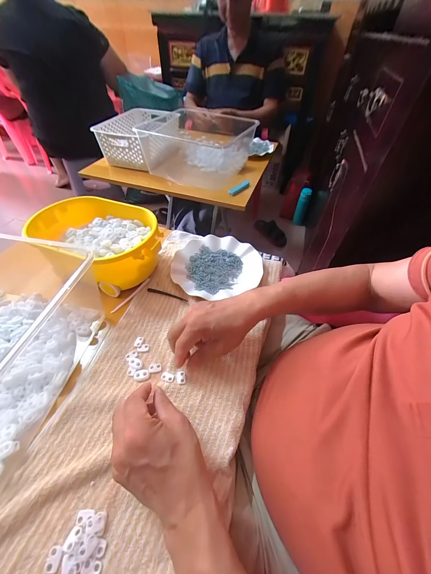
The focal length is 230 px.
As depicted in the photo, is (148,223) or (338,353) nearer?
(338,353)

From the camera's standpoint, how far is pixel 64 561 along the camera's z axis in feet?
0.738

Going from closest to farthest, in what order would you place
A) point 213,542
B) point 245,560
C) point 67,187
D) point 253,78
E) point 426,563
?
1. point 426,563
2. point 213,542
3. point 245,560
4. point 253,78
5. point 67,187

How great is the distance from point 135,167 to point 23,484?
2.767 feet

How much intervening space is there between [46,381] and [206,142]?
1072 millimetres

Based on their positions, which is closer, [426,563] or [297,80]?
[426,563]

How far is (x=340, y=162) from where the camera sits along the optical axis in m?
0.666

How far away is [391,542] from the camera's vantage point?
15.8 centimetres

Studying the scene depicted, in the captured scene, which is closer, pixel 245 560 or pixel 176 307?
pixel 245 560

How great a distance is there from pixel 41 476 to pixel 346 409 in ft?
1.149

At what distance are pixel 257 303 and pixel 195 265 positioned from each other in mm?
193

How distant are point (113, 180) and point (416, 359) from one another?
34.88 inches

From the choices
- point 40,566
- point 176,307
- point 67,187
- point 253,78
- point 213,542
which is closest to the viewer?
point 213,542

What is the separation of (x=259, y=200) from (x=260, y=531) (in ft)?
5.435

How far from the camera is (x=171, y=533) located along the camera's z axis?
20.2 cm

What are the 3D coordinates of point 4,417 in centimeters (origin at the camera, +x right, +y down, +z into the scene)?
(-27.0, 16.8, 29.6)

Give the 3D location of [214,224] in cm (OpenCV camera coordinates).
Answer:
(-0.7, -37.7, 137.6)

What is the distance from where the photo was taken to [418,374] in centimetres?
20.7

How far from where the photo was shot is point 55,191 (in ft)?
5.814

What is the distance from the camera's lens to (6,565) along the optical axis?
22.7 centimetres

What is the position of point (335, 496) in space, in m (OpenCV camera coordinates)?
(0.102, 0.179, 0.196)

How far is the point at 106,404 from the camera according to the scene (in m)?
0.319

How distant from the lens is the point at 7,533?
23.4 centimetres
